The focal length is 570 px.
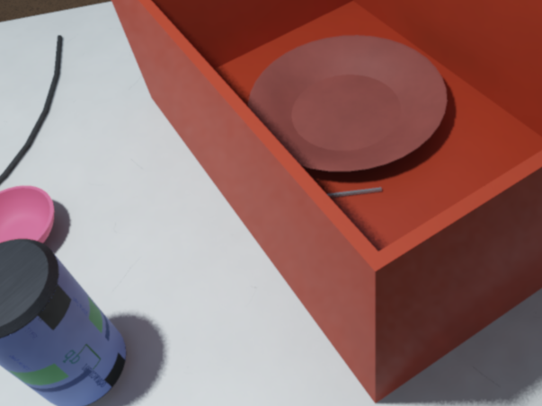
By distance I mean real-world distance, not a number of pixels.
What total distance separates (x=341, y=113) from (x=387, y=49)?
0.09 meters

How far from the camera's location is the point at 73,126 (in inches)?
22.99

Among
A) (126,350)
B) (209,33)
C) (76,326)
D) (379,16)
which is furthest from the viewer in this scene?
(379,16)

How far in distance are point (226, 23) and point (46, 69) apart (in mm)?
227

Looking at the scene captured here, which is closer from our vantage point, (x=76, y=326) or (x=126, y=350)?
(x=76, y=326)

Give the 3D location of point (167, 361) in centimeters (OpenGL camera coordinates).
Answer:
(-7.5, -11.5, -41.2)

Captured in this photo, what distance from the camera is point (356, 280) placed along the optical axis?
0.886ft

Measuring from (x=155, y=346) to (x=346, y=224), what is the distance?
22.5 centimetres

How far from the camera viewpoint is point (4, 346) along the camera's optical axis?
31.4 centimetres

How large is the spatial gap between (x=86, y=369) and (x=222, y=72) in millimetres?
342

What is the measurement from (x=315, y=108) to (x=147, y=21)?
7.55 inches

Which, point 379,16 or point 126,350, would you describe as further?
point 379,16

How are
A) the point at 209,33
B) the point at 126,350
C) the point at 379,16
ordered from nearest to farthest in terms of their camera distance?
the point at 126,350, the point at 209,33, the point at 379,16

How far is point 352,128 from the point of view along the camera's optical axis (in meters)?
0.52

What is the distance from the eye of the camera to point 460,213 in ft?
0.82

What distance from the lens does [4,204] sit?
509 millimetres

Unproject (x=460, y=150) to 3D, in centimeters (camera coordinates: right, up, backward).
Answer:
(16.3, 4.5, -48.7)

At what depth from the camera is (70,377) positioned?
0.36 meters

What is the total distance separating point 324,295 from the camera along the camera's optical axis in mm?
344

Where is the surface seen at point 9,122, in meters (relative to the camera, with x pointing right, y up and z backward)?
(-0.276, 0.085, -0.602)

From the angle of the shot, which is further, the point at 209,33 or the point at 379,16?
the point at 379,16

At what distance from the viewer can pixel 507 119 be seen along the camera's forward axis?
50.1 cm

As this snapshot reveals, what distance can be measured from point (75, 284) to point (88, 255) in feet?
0.43
